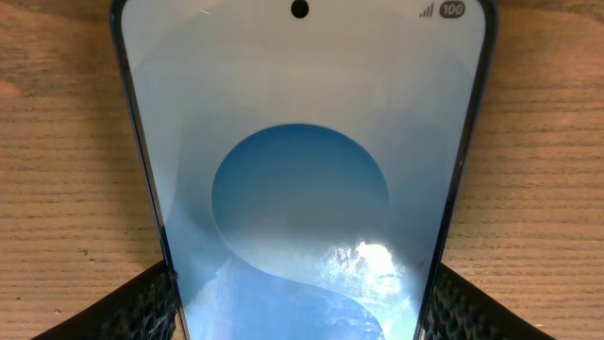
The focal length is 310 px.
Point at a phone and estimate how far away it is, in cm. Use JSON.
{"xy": [305, 98], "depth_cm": 6.7}
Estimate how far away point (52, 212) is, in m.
0.09
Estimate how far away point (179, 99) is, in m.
0.07
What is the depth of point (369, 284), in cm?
8.7
